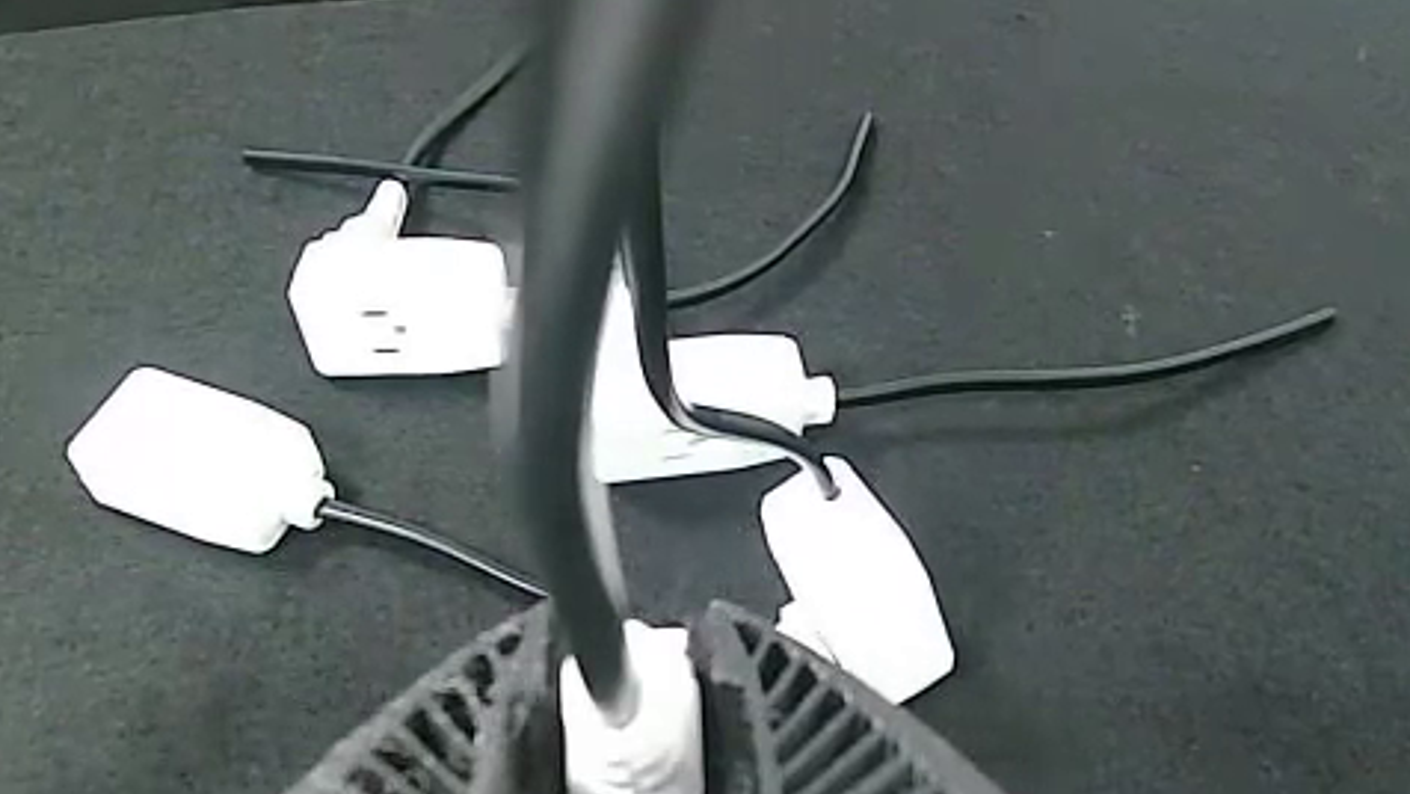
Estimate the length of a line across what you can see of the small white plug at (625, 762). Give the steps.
Actual size: about 1.3 cm
Opposite edges: (567, 762), (703, 762)
Apparent size = 703 - 567 = 136 px
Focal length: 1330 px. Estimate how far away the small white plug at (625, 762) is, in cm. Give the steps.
Distance = focal length * actual size / apparent size = 1330 * 1.3 / 136 = 12.7 cm
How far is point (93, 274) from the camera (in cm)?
33.0
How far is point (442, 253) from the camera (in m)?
0.305
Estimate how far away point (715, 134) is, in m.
0.350
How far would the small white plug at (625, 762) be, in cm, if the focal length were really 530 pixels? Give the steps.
Distance = focal length * actual size / apparent size = 530 * 1.3 / 136 = 5.1 cm
